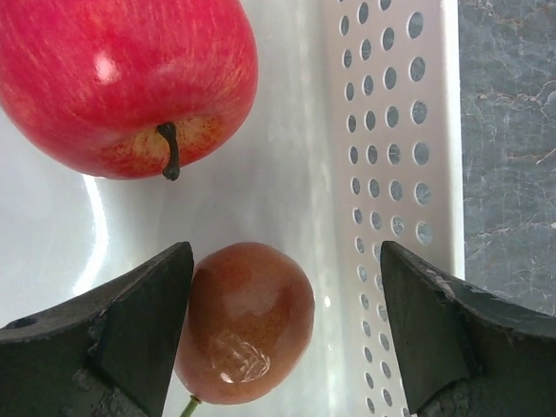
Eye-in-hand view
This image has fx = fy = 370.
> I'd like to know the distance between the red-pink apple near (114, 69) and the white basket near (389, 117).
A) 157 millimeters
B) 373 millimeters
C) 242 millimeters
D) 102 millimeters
D) 102 millimeters
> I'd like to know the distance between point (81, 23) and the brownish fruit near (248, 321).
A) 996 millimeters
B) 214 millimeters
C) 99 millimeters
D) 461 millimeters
C) 99 millimeters
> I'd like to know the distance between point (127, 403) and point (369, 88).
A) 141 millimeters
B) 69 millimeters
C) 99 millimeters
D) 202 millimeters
A) 141 millimeters
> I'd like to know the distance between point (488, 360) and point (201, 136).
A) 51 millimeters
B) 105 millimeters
B) 105 millimeters
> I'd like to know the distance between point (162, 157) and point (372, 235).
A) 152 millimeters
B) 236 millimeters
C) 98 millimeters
C) 98 millimeters
